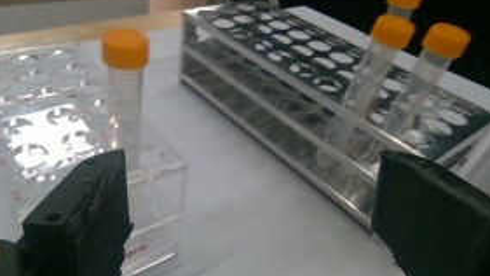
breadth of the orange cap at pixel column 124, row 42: 1.9 cm
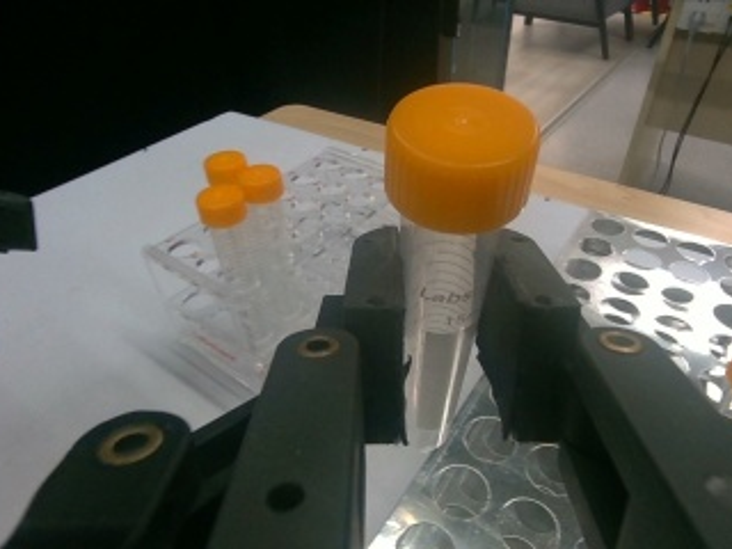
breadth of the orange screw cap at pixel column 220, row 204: 2.0 cm
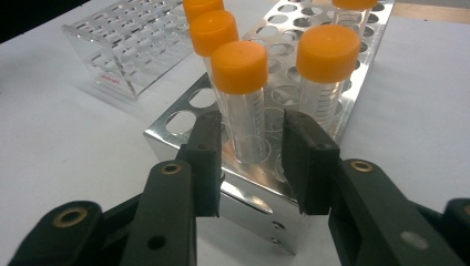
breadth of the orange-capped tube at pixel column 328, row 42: 1.9 cm
